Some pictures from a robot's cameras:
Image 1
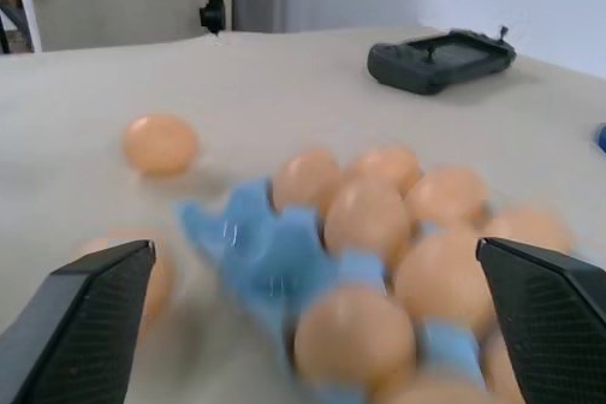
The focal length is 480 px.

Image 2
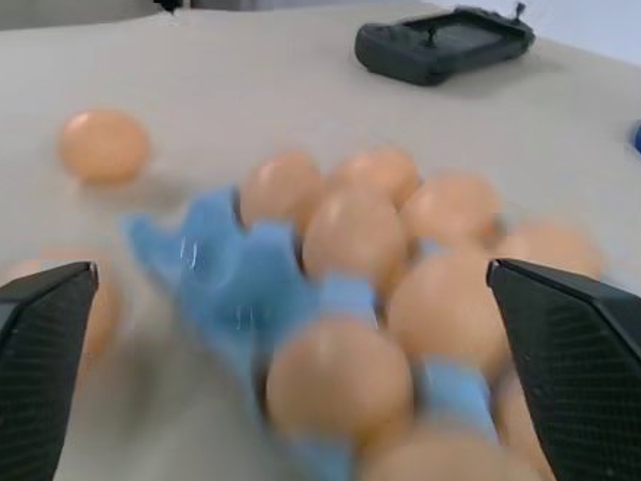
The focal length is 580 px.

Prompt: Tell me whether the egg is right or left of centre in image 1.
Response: left

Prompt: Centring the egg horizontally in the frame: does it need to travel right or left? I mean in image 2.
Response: right

